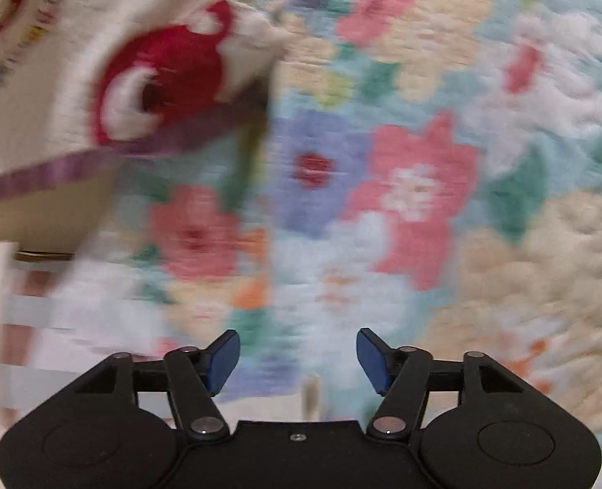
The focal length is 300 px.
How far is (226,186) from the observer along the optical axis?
45.7cm

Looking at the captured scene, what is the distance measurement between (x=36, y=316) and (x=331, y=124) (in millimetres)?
483

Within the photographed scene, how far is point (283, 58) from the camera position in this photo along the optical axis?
0.381 m

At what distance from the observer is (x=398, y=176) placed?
0.292 meters

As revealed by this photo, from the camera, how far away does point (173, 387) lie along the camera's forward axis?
0.068 m

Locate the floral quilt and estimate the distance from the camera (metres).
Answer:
[405, 186], 0.281 metres

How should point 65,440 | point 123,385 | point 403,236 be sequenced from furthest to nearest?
point 403,236, point 123,385, point 65,440

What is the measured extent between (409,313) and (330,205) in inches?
6.60

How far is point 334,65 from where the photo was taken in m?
0.376

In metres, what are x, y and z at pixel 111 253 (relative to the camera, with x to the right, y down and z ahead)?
(-0.317, 0.011, 0.450)

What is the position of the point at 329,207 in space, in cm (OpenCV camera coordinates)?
(3.3, -4.4, 36.2)

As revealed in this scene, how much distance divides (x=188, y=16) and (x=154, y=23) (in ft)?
0.149

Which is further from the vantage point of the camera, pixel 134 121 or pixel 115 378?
pixel 134 121

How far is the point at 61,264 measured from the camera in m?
0.408

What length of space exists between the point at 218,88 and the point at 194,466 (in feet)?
1.416

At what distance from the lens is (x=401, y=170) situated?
29.0 cm

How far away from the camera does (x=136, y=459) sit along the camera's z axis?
0.133 feet
